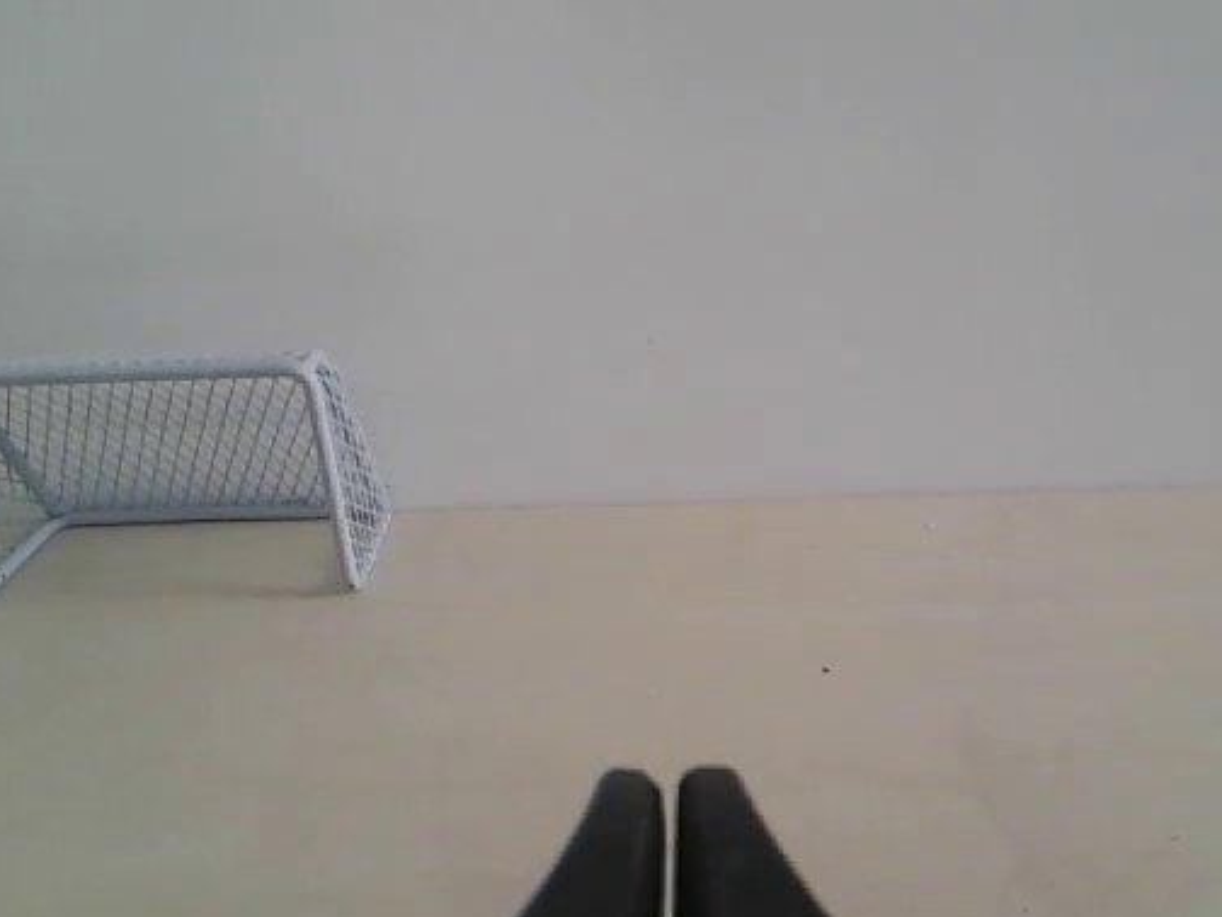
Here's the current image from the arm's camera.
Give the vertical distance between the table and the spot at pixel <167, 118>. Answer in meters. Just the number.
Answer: 0.223
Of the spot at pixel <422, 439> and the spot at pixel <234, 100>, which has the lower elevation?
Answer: spot at pixel <422, 439>
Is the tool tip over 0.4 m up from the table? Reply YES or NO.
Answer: NO
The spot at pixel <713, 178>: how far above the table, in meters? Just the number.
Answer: 0.186
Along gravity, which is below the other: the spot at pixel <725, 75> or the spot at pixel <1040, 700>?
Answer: spot at pixel <1040, 700>
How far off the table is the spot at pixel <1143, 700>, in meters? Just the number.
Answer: 0.000
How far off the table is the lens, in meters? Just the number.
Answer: 0.313
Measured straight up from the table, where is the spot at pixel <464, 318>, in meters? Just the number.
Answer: 0.116
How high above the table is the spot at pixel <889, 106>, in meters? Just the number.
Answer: 0.217
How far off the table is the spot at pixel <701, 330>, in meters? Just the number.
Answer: 0.106
